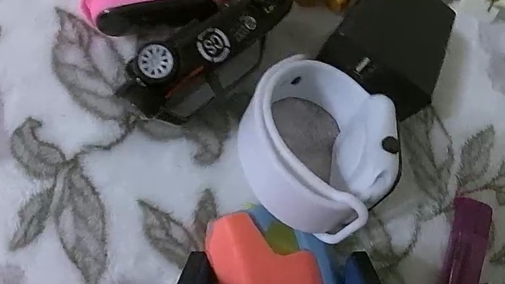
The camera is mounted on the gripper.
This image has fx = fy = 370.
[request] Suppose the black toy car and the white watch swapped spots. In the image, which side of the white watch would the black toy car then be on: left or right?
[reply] right
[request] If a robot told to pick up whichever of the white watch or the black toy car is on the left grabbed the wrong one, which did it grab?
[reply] the white watch
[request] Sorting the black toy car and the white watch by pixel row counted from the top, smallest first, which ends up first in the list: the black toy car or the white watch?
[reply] the black toy car
